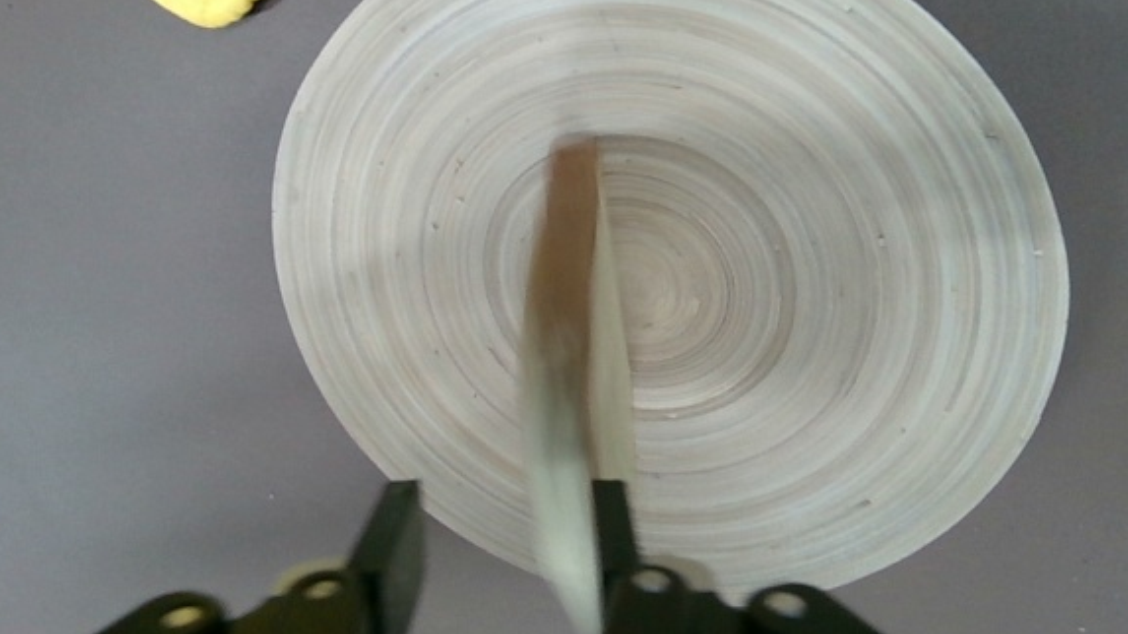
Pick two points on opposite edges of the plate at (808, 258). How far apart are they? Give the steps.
True size ≈ 29.4 cm
Edge pixels: (274, 190), (1067, 299)
Size in pixels = √((1067 − 274)² + (299 − 190)²) = 800 px
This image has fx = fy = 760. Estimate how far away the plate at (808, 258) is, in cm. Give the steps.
Distance = focal length × true size / size in pixels = 760 × 29.4 / 800 = 27.9 cm
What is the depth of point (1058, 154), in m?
0.27
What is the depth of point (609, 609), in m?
0.11
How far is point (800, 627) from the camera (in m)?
0.10
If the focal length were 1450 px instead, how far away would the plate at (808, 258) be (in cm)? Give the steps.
Distance = focal length × true size / size in pixels = 1450 × 29.4 / 800 = 53.3 cm
